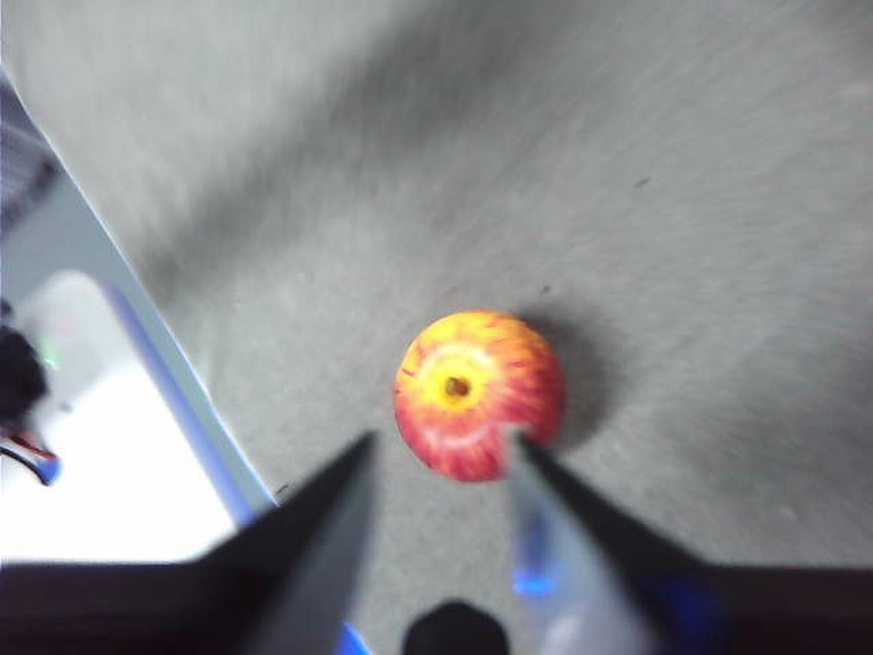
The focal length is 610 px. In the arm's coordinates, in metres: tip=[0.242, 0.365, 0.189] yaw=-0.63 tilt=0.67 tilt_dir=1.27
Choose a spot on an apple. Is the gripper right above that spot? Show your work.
Apple: at (480, 374)
Spot straight below the gripper: (531, 470)
Gap right in the image ≈ -0.013 m
Gap up in the image ≈ 0.035 m
Image right, in the arm's axes = (cos(yaw), sin(yaw)) = (cos(-0.63), sin(-0.63)) = (0.808, -0.589)
Image up, in the arm's axes = (-sin(yaw), cos(yaw)) = (0.589, 0.808)
Move = gap right × image right + gap up × image up = -0.013 × (0.808, -0.589) + 0.035 × (0.589, 0.808) = (0.010, 0.036) m
Goal = tip + move = (0.242, 0.365) + (0.010, 0.036) = (0.252, 0.401) m
Length of the move = √(0.010² + 0.036²) = 0.037 m
Lined up (within 0.02 m)? 0.037 ≥ 0.02, so no
